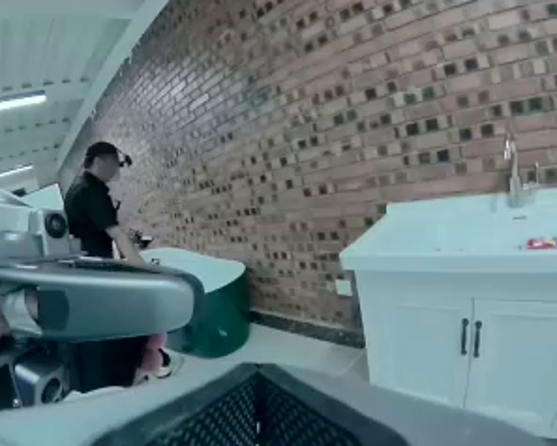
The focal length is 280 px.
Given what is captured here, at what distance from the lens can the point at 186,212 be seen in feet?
7.19

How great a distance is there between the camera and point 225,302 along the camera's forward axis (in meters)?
1.66

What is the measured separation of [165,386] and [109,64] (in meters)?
3.20

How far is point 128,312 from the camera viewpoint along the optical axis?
4.59 inches

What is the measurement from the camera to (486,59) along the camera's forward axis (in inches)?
30.94

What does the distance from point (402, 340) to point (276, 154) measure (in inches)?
41.56

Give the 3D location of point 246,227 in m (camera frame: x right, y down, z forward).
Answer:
(-0.203, 0.030, 1.802)

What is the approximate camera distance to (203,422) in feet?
0.25

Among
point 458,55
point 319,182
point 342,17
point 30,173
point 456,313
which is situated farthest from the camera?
point 30,173

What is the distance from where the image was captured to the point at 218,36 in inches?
56.74

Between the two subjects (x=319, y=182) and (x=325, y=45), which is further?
(x=319, y=182)

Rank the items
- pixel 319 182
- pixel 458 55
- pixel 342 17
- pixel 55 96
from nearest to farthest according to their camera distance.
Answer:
pixel 458 55
pixel 342 17
pixel 319 182
pixel 55 96

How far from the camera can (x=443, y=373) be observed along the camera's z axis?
0.76 meters

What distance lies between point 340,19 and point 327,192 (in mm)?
776

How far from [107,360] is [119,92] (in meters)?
2.93

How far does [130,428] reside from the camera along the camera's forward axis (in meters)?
0.06

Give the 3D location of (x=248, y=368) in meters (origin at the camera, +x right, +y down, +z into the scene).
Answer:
(-0.011, 0.058, 0.105)

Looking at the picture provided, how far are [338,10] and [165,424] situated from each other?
1383 millimetres

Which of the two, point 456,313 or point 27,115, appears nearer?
point 456,313

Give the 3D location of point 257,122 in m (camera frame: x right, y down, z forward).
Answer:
(-0.108, -0.543, 1.485)

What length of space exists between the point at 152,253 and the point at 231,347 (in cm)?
122.7

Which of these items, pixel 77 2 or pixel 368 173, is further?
pixel 77 2

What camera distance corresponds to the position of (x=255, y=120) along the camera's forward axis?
1.49 m
